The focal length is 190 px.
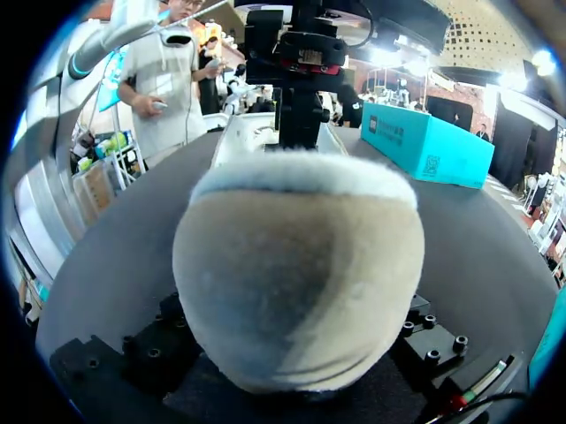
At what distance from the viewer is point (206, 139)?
1.988 feet

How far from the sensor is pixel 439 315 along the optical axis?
10.6cm

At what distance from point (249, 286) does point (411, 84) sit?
204.71 inches

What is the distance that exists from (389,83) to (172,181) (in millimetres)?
5018

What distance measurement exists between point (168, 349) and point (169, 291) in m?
0.104

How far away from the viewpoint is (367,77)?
3.482m

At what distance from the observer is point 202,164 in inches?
14.62

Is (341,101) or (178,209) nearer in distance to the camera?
(178,209)

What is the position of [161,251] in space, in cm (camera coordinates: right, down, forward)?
(-14.7, 3.7, 16.4)

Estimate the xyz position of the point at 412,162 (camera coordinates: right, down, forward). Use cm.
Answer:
(24.6, -11.6, 32.4)

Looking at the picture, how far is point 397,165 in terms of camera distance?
1.266 feet

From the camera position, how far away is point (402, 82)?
2795 millimetres

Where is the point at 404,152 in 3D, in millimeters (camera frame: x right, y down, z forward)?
(244, -146, 347)

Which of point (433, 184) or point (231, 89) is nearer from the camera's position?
point (433, 184)

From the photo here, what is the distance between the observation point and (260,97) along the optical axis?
2.266m

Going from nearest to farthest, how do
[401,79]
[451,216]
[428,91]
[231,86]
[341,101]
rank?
[451,216] < [341,101] < [231,86] < [401,79] < [428,91]

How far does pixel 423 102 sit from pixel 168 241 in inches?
218.16

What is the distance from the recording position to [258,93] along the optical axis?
7.868 feet

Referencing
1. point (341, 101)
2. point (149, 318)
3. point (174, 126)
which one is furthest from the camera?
point (341, 101)

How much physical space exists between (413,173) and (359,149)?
7.29 inches

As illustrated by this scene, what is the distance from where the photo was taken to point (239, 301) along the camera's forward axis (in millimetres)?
42

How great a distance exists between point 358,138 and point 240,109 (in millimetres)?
2881
